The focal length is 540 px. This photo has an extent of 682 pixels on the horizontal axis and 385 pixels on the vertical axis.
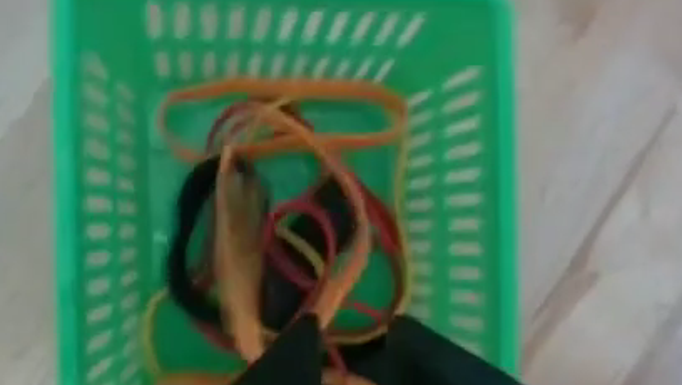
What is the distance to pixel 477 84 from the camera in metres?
0.152

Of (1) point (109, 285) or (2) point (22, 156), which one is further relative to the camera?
(2) point (22, 156)

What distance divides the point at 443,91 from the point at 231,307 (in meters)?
0.089

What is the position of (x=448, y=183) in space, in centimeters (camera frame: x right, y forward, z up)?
(3.2, 16.4, 0.2)

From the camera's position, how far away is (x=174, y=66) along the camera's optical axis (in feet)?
0.541

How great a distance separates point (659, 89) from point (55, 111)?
21.8cm

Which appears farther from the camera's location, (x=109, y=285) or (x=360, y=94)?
(x=360, y=94)

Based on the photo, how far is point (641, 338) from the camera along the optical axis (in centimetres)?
21.7

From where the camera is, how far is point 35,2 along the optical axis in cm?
17.3

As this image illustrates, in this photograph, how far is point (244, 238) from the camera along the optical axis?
0.163 m

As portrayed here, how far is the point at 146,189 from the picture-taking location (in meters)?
0.170

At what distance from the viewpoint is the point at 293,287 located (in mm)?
165

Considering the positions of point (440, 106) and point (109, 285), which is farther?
point (440, 106)

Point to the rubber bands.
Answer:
[274,250]

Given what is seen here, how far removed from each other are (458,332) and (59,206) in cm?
11.3

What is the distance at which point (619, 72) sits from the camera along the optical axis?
222 mm

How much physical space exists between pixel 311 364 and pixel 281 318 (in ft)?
0.282

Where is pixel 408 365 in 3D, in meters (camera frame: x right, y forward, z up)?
(0.011, 0.086, -0.028)
